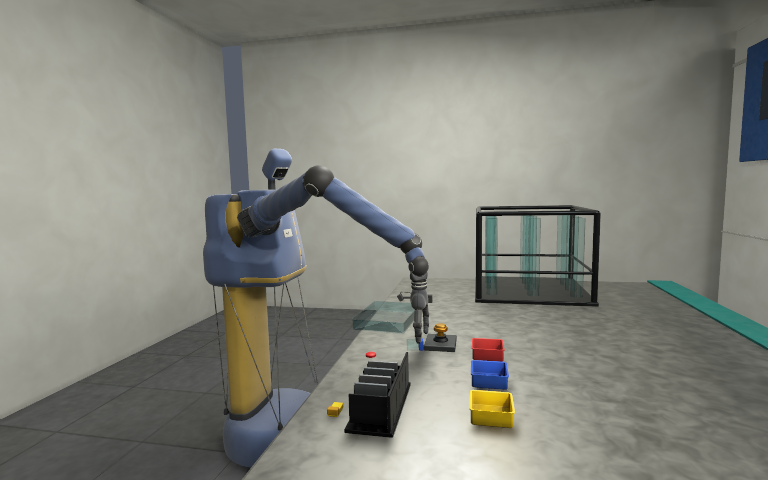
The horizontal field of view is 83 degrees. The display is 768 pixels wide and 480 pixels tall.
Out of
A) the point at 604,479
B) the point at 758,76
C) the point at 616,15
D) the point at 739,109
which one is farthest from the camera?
the point at 616,15

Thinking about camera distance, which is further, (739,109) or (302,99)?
(302,99)

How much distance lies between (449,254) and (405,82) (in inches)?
75.42

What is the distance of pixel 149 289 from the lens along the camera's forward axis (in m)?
4.024

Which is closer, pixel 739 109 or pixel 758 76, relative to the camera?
pixel 758 76

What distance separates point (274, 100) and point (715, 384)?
187.57 inches

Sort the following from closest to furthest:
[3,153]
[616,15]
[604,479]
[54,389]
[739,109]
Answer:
[604,479], [3,153], [54,389], [739,109], [616,15]

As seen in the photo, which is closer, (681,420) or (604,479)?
(604,479)

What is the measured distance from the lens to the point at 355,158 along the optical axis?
488.0 centimetres

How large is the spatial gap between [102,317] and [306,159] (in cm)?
255.4

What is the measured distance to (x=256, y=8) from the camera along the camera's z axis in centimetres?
407.7

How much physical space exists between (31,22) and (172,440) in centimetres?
291.3

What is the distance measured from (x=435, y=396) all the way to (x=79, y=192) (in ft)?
10.785

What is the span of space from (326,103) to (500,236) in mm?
2416

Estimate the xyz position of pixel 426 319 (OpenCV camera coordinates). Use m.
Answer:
(0.170, 0.317, 1.737)

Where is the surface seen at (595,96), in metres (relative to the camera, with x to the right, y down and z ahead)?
(2.089, -1.418, 4.300)

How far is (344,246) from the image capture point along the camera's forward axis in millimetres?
5034

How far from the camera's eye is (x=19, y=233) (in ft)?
9.448

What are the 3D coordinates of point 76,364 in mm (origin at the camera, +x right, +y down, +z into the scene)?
(-2326, 942, 3293)

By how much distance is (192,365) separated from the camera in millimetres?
3560

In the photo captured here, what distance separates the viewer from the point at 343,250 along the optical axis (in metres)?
5.042

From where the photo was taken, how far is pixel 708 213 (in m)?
4.220

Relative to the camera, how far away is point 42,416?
110.00 inches
